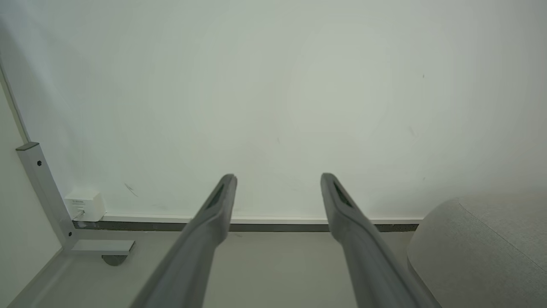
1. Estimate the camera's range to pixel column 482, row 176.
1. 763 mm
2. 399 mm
1.
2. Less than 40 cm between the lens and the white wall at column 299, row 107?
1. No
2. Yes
1.
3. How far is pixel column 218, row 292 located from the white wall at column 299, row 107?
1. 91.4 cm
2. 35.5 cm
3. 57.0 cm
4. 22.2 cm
3.
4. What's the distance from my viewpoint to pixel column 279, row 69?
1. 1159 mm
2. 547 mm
2.
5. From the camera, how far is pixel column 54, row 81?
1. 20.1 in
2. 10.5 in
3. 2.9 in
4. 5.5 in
1.
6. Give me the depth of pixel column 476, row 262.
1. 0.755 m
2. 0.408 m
2.
